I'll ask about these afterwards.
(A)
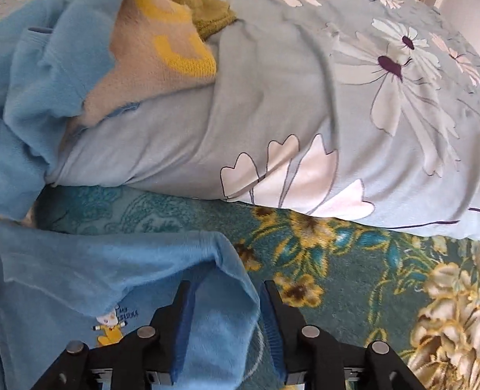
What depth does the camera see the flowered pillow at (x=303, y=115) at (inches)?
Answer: Approximately 7 in.
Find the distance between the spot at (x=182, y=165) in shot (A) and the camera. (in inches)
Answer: Approximately 7 in.
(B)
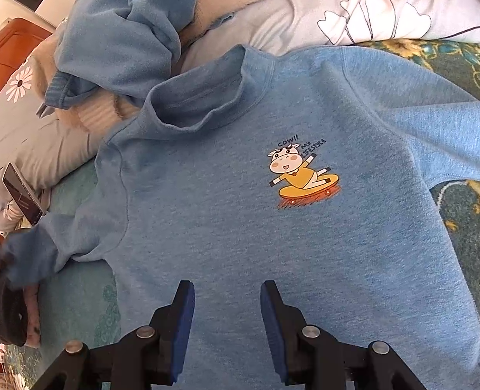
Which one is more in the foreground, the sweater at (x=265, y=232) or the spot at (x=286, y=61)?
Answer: The sweater at (x=265, y=232).
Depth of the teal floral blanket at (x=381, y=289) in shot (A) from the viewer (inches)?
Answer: Approximately 7 in.
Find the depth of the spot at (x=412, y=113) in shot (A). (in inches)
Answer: Approximately 7 in.
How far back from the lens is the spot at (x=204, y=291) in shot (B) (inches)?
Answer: Approximately 6 in.
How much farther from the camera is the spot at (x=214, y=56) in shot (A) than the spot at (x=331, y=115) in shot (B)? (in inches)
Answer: 2 in.
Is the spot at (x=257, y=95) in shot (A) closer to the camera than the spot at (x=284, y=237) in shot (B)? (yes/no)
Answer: No.
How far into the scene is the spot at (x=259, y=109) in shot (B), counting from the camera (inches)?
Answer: Approximately 8 in.
